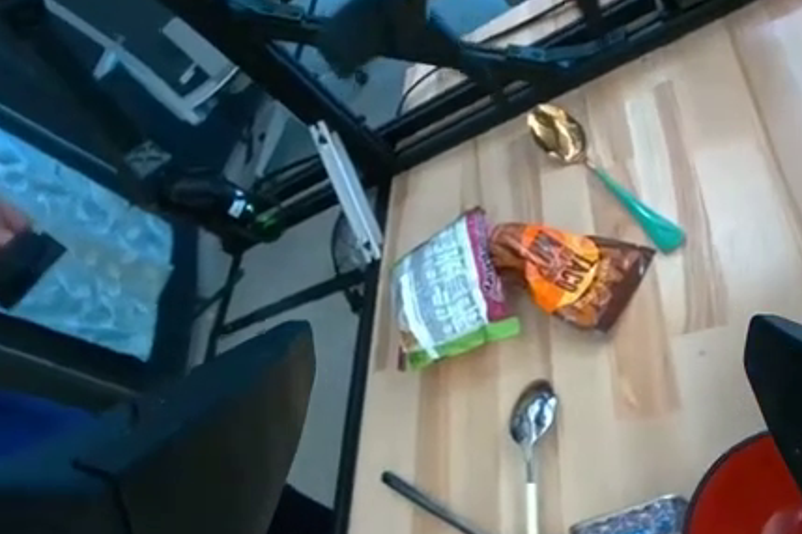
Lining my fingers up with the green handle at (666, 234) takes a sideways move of 0.118 m right.
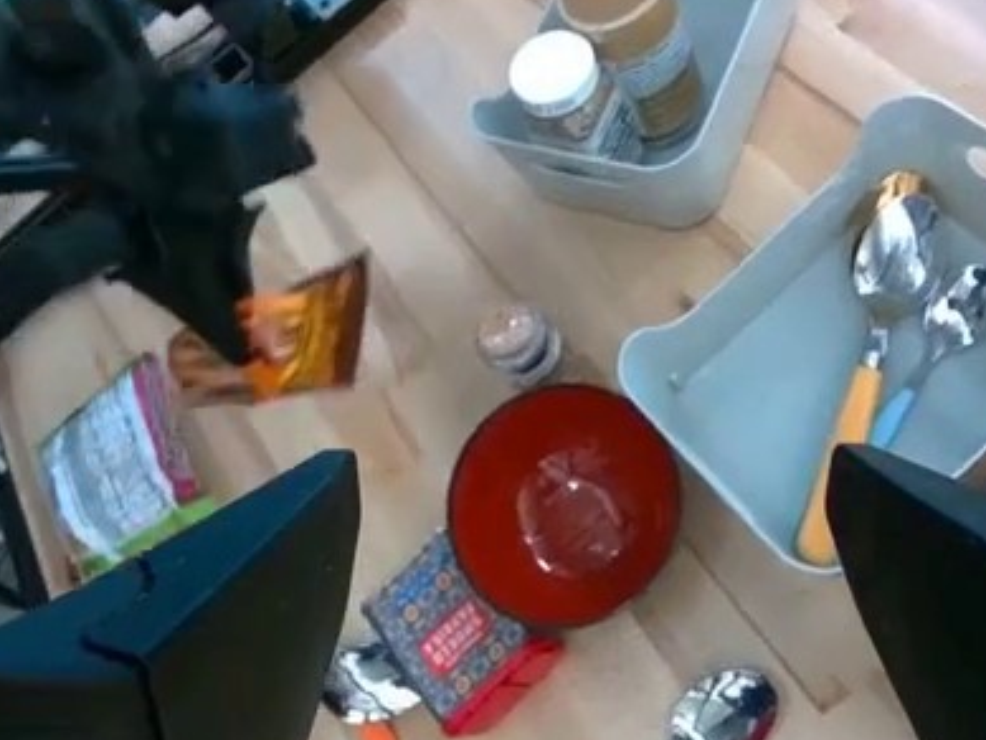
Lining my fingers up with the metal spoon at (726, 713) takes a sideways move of 0.076 m right.
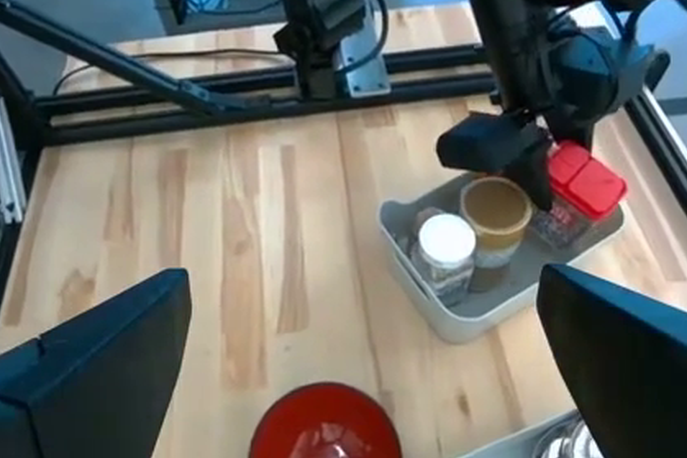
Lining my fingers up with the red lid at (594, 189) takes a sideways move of 0.206 m right.
